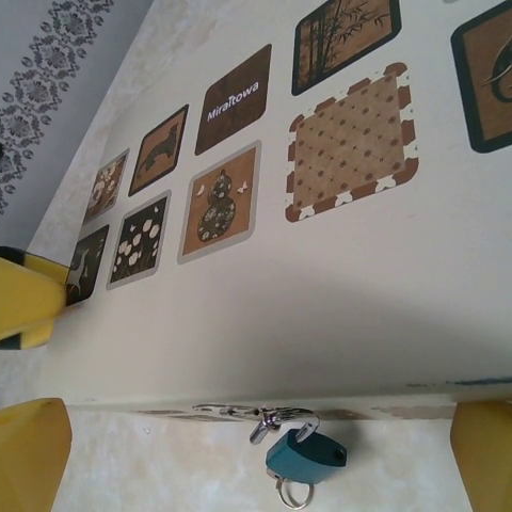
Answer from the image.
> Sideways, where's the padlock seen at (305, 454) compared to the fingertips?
right: 1.7cm
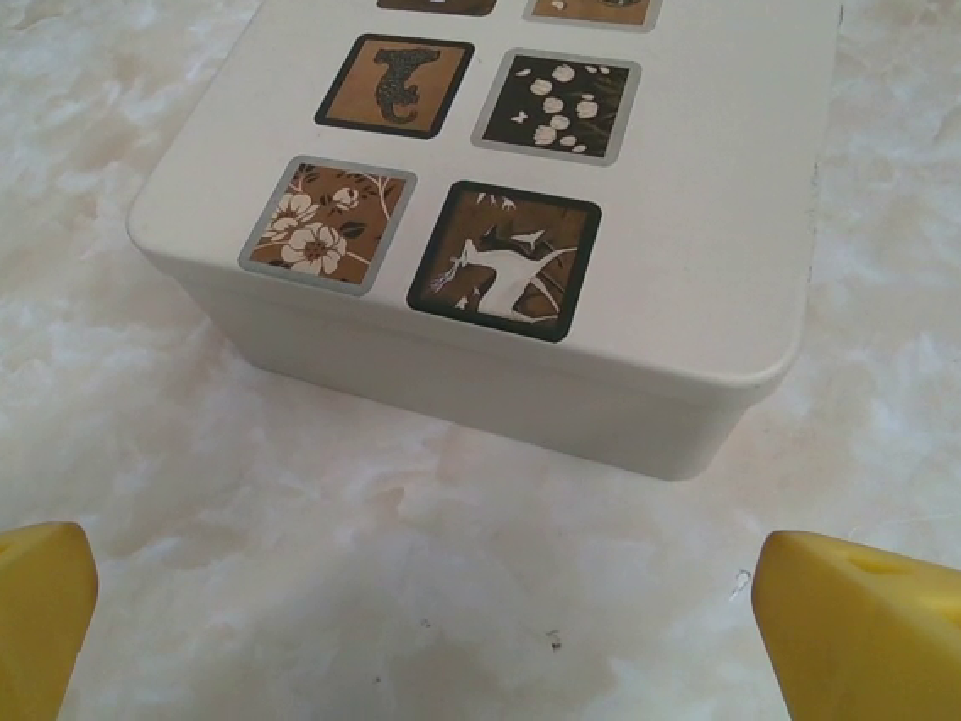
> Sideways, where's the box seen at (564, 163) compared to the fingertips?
right: 3.6cm
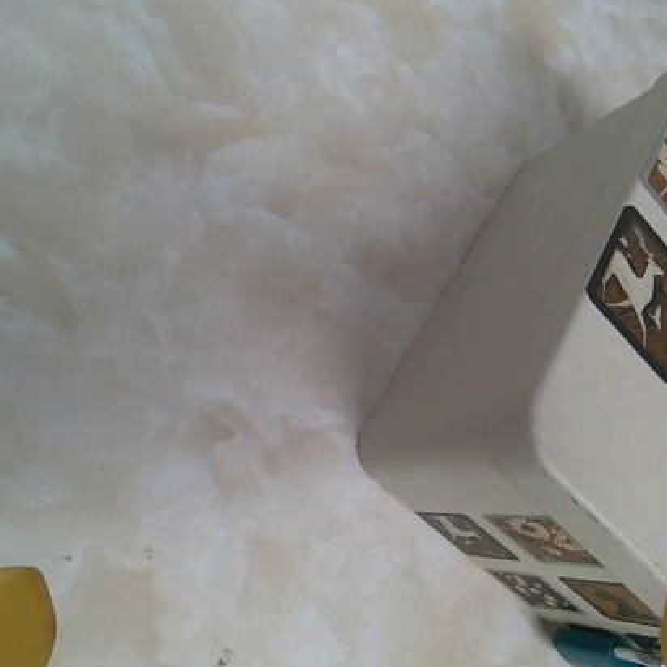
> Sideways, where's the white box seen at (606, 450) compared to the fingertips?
right: 6.2cm
